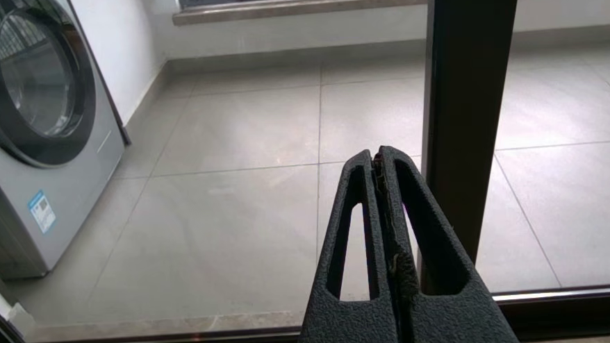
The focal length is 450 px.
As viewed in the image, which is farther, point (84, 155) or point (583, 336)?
point (84, 155)

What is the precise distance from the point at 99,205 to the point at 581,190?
1.420 metres

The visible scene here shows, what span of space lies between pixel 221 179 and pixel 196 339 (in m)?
0.588

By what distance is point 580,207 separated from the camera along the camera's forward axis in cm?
117.5

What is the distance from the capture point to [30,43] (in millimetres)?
1108

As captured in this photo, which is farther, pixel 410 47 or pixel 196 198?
pixel 410 47

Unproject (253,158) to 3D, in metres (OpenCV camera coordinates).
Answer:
(-0.166, -0.041, 1.475)

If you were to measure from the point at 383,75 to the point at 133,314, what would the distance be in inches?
48.06

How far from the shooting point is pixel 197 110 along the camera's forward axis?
5.576ft

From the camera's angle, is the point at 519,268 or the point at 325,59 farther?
the point at 325,59

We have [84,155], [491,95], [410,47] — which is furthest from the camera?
[410,47]

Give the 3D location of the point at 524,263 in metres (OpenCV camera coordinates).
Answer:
(0.548, 0.231, 1.068)

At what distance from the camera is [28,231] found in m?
1.103

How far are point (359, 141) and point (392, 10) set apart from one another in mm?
719

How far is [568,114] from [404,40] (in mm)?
762

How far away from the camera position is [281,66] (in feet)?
6.183

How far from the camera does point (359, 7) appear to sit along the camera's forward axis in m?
1.882

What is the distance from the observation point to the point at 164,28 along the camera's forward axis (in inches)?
76.08

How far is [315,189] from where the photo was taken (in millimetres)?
1338

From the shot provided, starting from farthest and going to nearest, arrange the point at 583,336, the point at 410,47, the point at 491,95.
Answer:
the point at 410,47 > the point at 583,336 > the point at 491,95

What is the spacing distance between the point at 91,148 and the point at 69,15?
37.1 centimetres

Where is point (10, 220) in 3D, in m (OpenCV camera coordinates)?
(-0.679, 0.114, 1.076)

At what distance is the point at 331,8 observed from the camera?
1.903m
